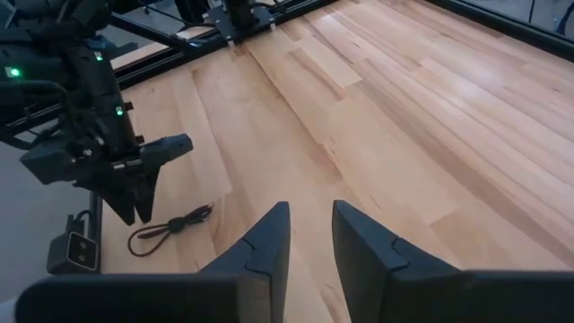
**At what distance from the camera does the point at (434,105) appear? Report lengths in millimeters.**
427

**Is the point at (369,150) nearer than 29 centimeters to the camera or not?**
no

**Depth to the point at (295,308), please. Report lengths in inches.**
11.5

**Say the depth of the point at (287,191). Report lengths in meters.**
0.386

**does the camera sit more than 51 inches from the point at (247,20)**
no

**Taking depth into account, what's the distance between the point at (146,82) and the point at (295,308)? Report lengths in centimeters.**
59.3

